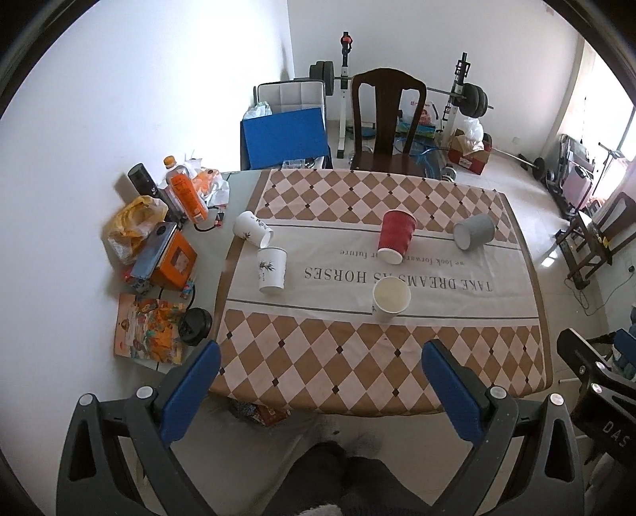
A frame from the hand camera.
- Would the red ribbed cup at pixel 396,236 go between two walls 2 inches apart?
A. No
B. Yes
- A.
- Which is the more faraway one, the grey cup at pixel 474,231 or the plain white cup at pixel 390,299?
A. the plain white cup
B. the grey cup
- B.
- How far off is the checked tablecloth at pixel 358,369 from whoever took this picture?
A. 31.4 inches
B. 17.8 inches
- B.
